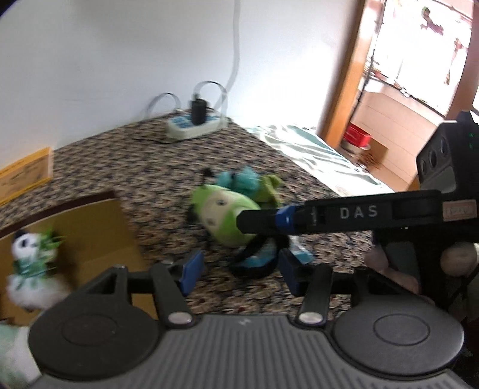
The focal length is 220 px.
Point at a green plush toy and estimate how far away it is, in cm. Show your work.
Position in the image: (217, 206)
Edge pixels: (214, 238), (231, 191)
Size in the image = √((231 - 214)² + (238 - 191)²) = 50 px
Physical size ≈ 7.7 cm
Distance = focal length × physical size / size in the image = 220 × 7.7 / 50 = 33.9 cm
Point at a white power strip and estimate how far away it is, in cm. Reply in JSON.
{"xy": [180, 129], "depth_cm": 56.7}
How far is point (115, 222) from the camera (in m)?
0.278
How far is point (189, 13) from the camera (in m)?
0.511
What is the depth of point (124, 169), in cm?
46.3
